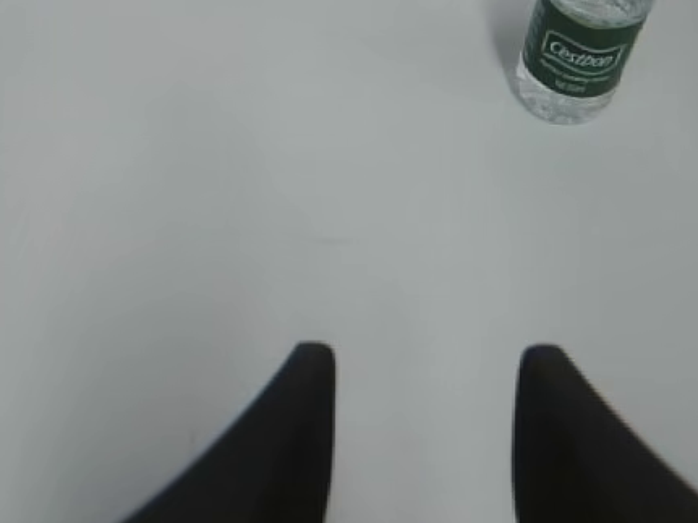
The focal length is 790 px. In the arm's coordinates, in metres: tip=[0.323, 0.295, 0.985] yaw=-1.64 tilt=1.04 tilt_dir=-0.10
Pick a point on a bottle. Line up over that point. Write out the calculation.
Bottle: pixel (591, 2)
Where the gripper would land: below the picture
Offset right in the picture: about 0.089 m
Offset up in the picture: about 0.269 m
Picture right, in the arm's axes = (cos(yaw), sin(yaw)) = (cos(-1.64), sin(-1.64)) = (-0.069, -0.998)
Picture up, in the arm's axes = (-sin(yaw), cos(yaw)) = (0.998, -0.069)
Move = offset right * picture right + offset up * picture up = 0.089 * (-0.069, -0.998) + 0.269 * (0.998, -0.069) = (0.262, -0.107) m
Target = tip + move = (0.323, 0.295) + (0.262, -0.107) = (0.585, 0.188) m
Distance to move = sqrt(0.262^2 + (-0.107)^2) = 0.283 m
Lined up already (within 0.02 m)? 0.283 >= 0.02, so no
